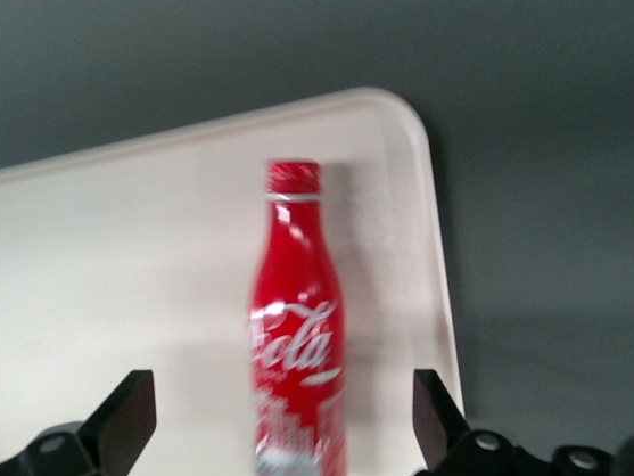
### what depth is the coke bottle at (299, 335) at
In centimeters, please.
Maybe 23.2 centimeters.

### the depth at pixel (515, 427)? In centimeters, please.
It's roughly 25.7 centimeters from the lens.

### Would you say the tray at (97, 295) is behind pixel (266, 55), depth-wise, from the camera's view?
Yep

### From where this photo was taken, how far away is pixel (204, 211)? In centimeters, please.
Roughly 29.3 centimeters from the viewpoint.

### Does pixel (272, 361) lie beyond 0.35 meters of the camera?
Nope

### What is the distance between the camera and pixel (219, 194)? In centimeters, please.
Roughly 29.0 centimeters.

